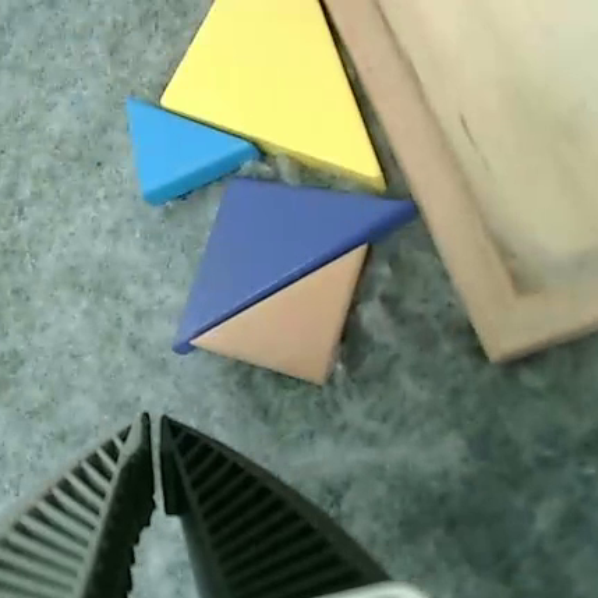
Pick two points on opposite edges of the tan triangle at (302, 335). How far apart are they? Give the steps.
Actual span ≈ 2.4 cm
Edge pixels: (278, 291), (326, 379)
Apparent span = √((326 - 278)² + (379 - 291)²) = 100 px
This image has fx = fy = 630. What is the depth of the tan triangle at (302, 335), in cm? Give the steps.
Depth = focal length · actual span / apparent span = 630 · 2.4 / 100 = 15.1 cm
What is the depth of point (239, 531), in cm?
9.2
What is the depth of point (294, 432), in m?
0.150
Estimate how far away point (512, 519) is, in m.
0.128
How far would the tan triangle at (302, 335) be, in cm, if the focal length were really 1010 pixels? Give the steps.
Depth = focal length · actual span / apparent span = 1010 · 2.4 / 100 = 24.2 cm
